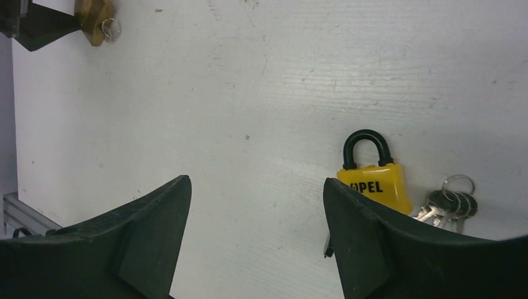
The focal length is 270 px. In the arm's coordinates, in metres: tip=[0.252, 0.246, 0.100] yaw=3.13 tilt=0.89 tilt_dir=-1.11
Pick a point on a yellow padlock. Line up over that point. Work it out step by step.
Yellow padlock: at (377, 180)
Going straight down, the gripper lands at: (314, 159)
Error right in the image ≈ 0.054 m
Error up in the image ≈ -0.007 m
Image right, in the arm's axes = (cos(yaw), sin(yaw)) = (cos(3.13), sin(3.13)) = (-1.000, 0.012)
Image up, in the arm's axes = (-sin(yaw), cos(yaw)) = (-0.012, -1.000)
Move = error right × image right + error up × image up = 0.054 × (-1.000, 0.012) + (-0.007) × (-0.012, -1.000) = (-0.054, 0.008) m
Goal = tip + move = (0.252, 0.246) + (-0.054, 0.008) = (0.198, 0.254) m
Length of the move = √((-0.054)² + 0.008²) = 0.055 m
Lined up before the move (within 0.02 m)? 0.055 ≥ 0.02, so no
